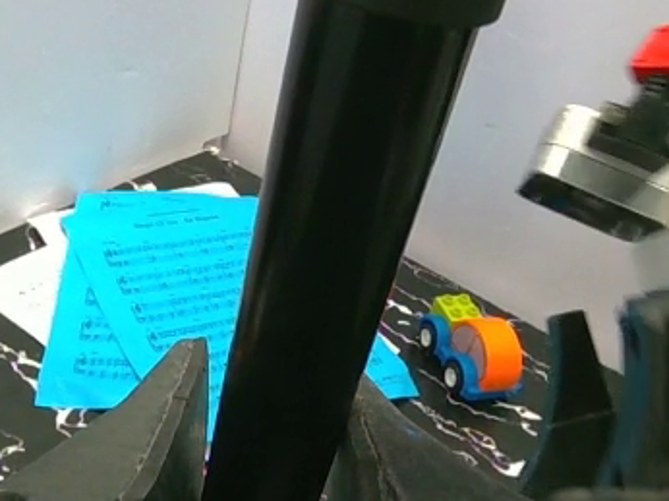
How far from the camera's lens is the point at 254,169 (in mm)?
893

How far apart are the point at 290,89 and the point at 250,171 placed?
817 mm

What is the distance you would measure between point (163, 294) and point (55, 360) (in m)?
0.12

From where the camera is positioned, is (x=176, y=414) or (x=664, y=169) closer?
(x=176, y=414)

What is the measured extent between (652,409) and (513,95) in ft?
1.82

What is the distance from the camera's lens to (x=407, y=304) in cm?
71.1

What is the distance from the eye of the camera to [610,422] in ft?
0.83

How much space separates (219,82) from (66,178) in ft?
0.72

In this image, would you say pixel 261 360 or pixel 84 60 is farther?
pixel 84 60

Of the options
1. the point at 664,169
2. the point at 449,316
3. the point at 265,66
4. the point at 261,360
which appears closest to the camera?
the point at 261,360

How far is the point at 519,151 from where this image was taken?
0.71 m

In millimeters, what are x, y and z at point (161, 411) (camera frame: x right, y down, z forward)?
(-24, 22, 103)

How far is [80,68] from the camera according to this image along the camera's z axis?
666 mm

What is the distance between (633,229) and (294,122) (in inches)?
6.47

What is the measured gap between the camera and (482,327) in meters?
0.62

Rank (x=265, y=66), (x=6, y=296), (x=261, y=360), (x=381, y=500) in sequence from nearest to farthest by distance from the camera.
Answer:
(x=381, y=500)
(x=261, y=360)
(x=6, y=296)
(x=265, y=66)

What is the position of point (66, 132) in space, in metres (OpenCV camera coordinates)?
(-0.247, -0.109, 0.685)

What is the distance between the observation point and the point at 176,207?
0.74 m

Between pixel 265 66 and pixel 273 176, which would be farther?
pixel 265 66

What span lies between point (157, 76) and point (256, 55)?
0.427 feet

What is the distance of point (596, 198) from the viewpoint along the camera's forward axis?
0.715ft

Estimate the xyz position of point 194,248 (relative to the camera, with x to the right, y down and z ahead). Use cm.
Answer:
(-13.1, -0.2, 69.7)

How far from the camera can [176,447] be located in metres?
0.09
